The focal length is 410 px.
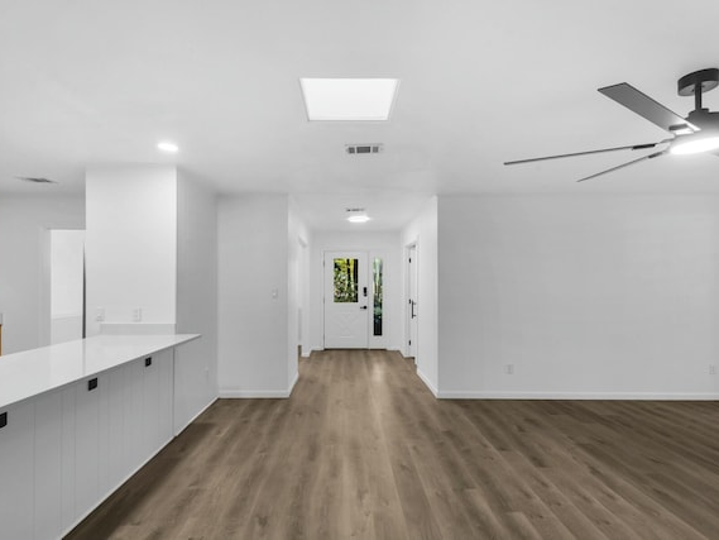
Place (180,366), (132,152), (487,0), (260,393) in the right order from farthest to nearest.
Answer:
(260,393) > (180,366) > (132,152) > (487,0)

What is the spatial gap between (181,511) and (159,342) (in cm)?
114

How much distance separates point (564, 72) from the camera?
6.61 feet

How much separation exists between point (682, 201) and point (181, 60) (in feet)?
18.3

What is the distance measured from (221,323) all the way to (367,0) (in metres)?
3.93

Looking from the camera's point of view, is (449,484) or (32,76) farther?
(449,484)

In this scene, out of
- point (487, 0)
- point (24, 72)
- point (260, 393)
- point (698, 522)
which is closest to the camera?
point (487, 0)

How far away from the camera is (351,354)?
25.1 feet

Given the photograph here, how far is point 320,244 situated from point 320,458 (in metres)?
5.32

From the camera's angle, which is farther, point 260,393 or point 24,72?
point 260,393

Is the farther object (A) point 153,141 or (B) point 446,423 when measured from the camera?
(B) point 446,423

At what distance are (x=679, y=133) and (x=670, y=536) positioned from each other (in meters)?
2.14

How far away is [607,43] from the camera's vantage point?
177cm

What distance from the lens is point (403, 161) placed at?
11.3 feet

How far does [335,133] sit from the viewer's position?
9.20 feet

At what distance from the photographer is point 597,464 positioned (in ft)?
10.2

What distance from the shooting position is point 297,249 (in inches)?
234

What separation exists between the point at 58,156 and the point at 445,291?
3.99 m

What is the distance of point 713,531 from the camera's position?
7.51 feet

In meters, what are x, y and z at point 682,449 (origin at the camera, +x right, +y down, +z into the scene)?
(2.68, 1.49, 3.43)

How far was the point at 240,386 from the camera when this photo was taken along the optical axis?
4.70 meters

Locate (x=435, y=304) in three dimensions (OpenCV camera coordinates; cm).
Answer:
(93, 42, 501)

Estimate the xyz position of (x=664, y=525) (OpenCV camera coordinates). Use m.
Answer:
(1.72, 1.45, 2.34)
